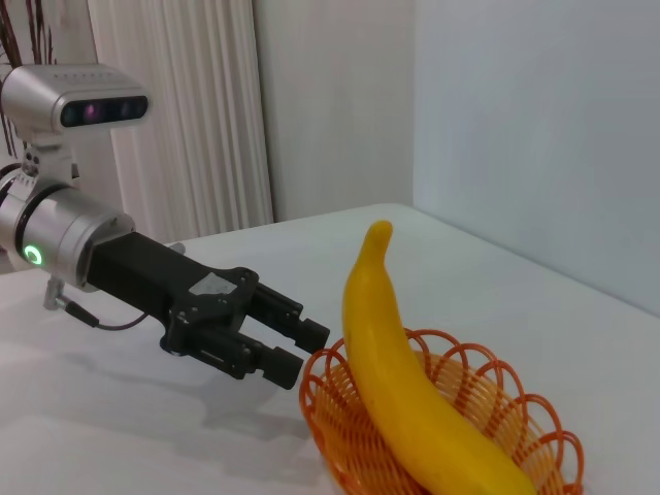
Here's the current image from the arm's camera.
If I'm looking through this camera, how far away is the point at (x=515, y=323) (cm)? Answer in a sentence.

Measured from the camera, the point at (x=515, y=323) is 50.4 centimeters away.

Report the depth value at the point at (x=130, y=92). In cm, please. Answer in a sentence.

From the viewpoint of this photo, the point at (x=130, y=92) is 42.8 centimeters away.

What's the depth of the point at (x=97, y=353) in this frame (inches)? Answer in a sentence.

The point at (x=97, y=353) sits 19.6 inches from the camera.

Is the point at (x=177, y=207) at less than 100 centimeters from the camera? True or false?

false

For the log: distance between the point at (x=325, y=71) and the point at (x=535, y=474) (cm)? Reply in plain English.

Straight-line distance, the point at (x=325, y=71) to the point at (x=535, y=474): 134.2 centimeters.

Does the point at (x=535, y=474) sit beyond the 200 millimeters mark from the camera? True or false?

true

